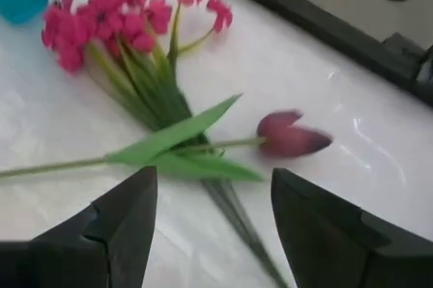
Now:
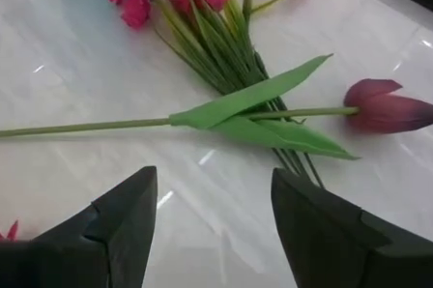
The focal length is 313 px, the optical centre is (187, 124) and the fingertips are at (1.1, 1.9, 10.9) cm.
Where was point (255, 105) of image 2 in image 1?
[181, 142]
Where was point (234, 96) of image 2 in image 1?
[161, 134]
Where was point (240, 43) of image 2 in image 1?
[166, 85]
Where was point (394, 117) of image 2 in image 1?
[295, 145]
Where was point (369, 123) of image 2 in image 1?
[277, 149]
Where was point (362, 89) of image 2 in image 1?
[270, 122]
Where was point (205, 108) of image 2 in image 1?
[136, 147]
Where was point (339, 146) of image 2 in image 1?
[254, 172]
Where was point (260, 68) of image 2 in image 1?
[185, 106]
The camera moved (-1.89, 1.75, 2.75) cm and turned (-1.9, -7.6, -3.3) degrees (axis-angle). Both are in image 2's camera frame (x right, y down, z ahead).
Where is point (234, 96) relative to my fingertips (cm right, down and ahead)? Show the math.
Match in image 1: (161, 134)
Lens distortion: small
With the camera's turn undone = (161, 134) rotated by (1.9, 7.6, 3.3) degrees = (202, 123)
Disparity in x = 202 - 234 = -32 px
Pixels from centre = 202 - 187 = 15 px
Depth = (focal length * move right - pixels from centre * move ahead) / disparity = (313 * (-1.89) - 15 * 2.75) / (-32) = (-591.57 - 41.25) / (-32) = -632.82 / (-32) = 19.8 cm
Right of the camera = (x - centre x) * depth / focal length = (234 - 187) * 19.8 / 313 = 3.0 cm
Down from the camera = (y - centre y) * depth / focal length = (96 - 124) * 19.8 / 313 = -1.8 cm
Offset = (right, down, depth) - fingertips = (3.0, -1.8, 19.8) - (1.1, 1.9, 10.9) = (1.9, -3.7, 8.9) cm
Between the fingers? no
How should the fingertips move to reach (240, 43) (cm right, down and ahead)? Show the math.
Match in image 1: (166, 85)
Lens distortion: small
With the camera's turn undone = (166, 85) rotated by (1.9, 7.6, 3.3) degrees = (210, 74)
Disparity in y = 74 - 43 = 31 px
Pixels from centre = 74 - 124 = -50 px
Depth = (focal length * move down - pixels from centre * move ahead) / disparity = (313 * 1.75 - (-50) * 2.75) / 31 = (547.75 - (-137.5)) / 31 = 685.25 / 31 = 22.1 cm
Right of the camera = (x - centre x) * depth / focal length = (240 - 187) * 22.1 / 313 = 3.7 cm
Down from the camera = (y - centre y) * depth / focal length = (43 - 124) * 22.1 / 313 = -5.7 cm
Offset = (right, down, depth) - fingertips = (3.7, -5.7, 22.1) - (1.1, 1.9, 10.9) = (2.6, -7.6, 11.2) cm
Between the fingers? no
